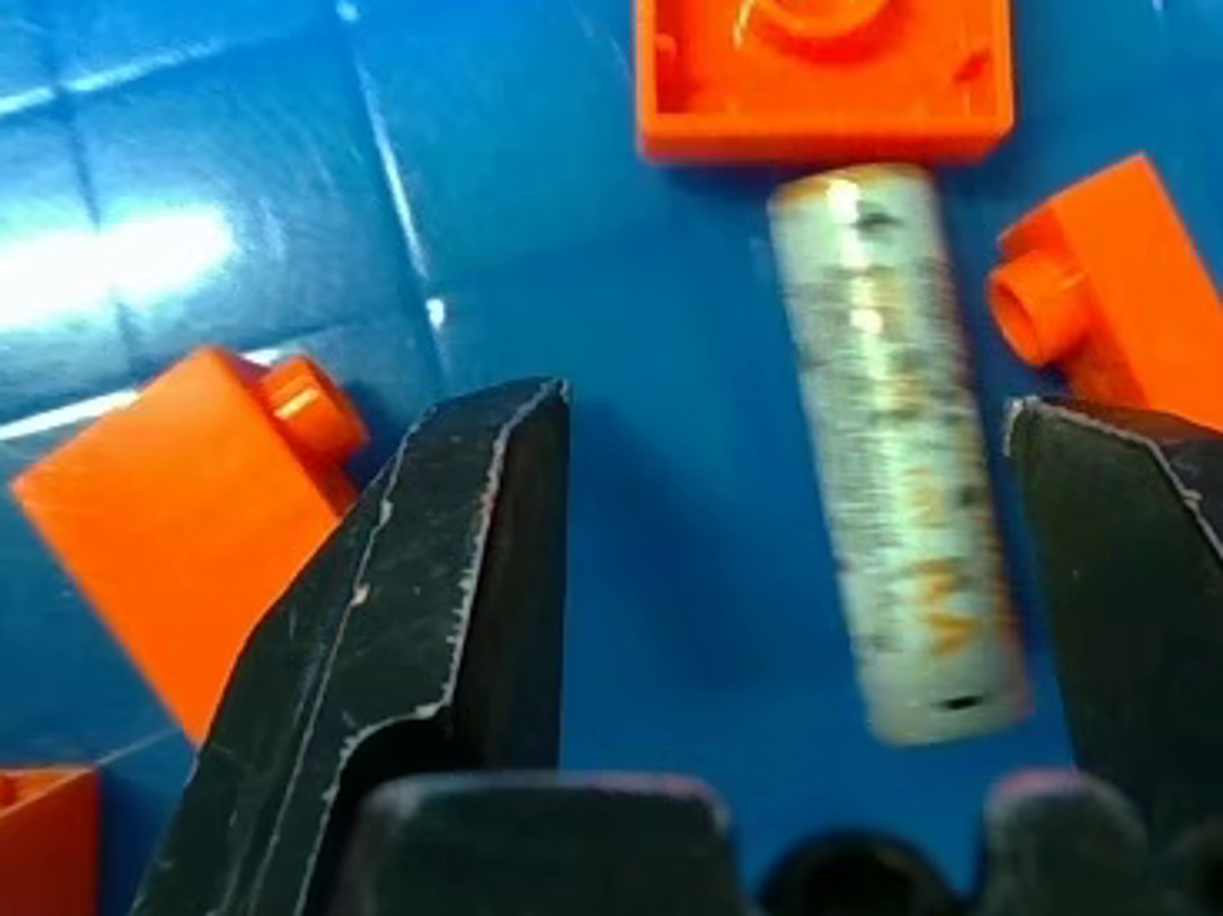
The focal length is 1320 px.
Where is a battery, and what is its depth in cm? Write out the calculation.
Location: (861, 241)
Edges: (845, 172), (954, 738)
Apparent span = √((954 - 845)² + (738 - 172)²) = 576 px
Real span ≈ 4.6 cm
Depth = focal length × real span / apparent span = 1320 × 4.6 / 576 = 10.5 cm
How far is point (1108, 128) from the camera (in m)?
0.123
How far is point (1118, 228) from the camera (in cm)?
10.8
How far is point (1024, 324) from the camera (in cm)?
11.3
